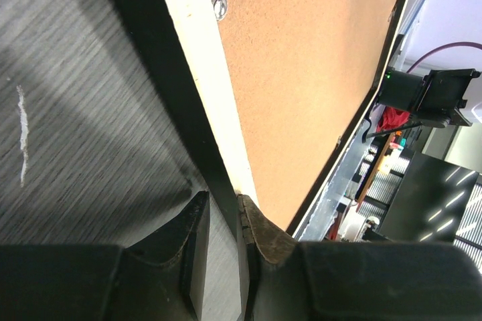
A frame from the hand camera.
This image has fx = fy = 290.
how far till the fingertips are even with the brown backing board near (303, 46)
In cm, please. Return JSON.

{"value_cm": 9.5}

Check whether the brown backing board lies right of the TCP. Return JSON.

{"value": true}

